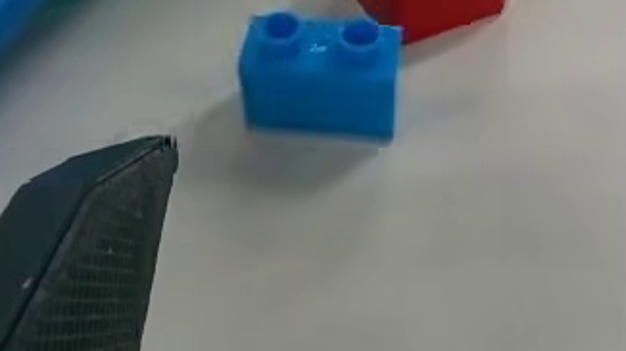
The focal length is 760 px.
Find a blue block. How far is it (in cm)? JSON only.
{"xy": [315, 77], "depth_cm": 16.1}
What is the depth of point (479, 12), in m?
0.195
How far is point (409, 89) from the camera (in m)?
0.182
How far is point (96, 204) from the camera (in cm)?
7.5
